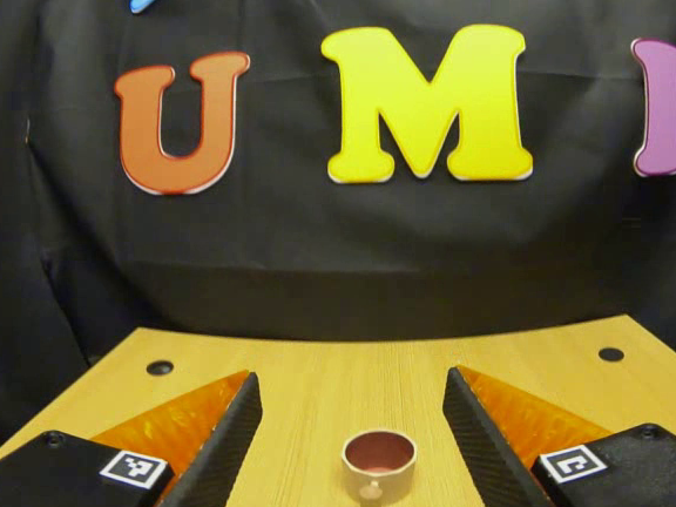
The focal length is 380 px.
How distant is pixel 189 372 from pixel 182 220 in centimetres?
30.2

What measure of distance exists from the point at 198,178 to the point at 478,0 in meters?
0.609

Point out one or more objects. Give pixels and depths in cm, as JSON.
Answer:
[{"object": "wooden desktop", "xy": [312, 378], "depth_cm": 56.4}, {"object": "pink-beige cup", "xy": [379, 458], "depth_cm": 35.4}]

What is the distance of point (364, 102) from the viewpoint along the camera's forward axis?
552mm

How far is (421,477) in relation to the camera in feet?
1.160

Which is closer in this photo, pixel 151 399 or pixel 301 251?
pixel 151 399

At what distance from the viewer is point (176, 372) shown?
563 millimetres

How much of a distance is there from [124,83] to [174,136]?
18.4 cm

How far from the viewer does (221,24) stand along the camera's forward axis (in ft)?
1.802

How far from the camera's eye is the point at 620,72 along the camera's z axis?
44.6 cm

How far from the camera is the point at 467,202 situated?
1.878 ft

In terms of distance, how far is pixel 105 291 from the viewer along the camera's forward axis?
0.692m

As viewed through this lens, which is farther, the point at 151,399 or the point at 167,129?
the point at 167,129

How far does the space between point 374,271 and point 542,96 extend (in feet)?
1.444

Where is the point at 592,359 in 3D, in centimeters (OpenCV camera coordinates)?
(43.4, 22.2, 52.0)

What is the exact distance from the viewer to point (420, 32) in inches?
19.87

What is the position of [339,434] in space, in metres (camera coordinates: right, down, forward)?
(0.000, 0.270, 0.439)
